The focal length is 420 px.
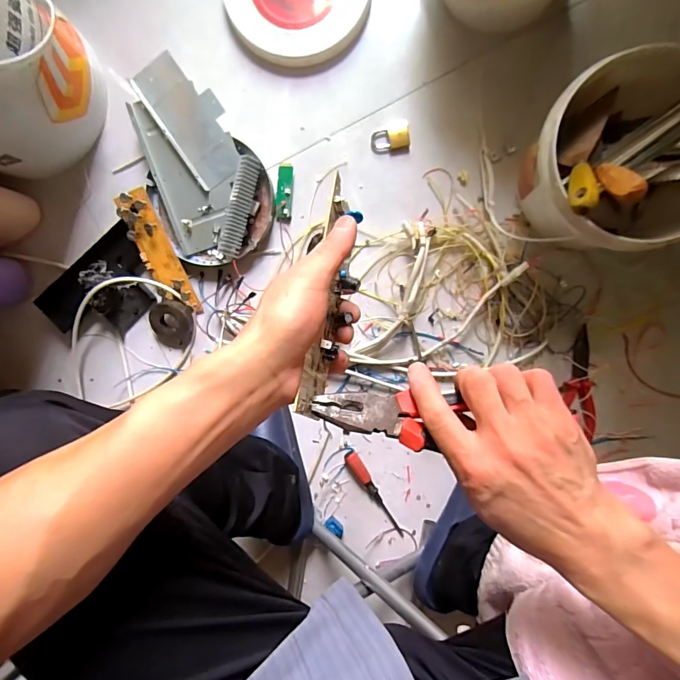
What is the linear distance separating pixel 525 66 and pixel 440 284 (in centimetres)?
34.3

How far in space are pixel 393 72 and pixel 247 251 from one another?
13.97 inches

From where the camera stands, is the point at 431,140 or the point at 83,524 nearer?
the point at 83,524

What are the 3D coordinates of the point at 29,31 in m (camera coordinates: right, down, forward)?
(-0.375, -0.372, 0.507)

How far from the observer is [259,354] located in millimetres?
263

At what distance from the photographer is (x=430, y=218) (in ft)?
2.13

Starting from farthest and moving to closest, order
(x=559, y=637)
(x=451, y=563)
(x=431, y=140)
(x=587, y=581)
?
1. (x=431, y=140)
2. (x=451, y=563)
3. (x=559, y=637)
4. (x=587, y=581)

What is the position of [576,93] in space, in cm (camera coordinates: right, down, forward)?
(28.1, -29.4, 50.0)

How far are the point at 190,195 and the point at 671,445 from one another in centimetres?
85.2

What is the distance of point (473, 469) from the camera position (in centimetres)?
27.3

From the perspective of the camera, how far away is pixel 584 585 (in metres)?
0.26

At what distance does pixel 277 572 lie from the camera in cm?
69.4

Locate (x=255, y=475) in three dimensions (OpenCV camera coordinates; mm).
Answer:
(-109, 174, 538)

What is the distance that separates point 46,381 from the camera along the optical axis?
0.72 metres

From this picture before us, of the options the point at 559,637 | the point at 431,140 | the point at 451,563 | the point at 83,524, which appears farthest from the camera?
the point at 431,140

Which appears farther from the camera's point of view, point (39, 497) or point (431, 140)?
point (431, 140)

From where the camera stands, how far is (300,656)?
0.36m

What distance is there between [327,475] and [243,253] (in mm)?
392

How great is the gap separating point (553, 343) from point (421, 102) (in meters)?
0.43

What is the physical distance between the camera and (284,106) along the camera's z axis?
0.65 metres

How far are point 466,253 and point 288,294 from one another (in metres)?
0.46

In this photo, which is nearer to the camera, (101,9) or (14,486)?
(14,486)

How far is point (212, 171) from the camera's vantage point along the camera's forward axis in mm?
649
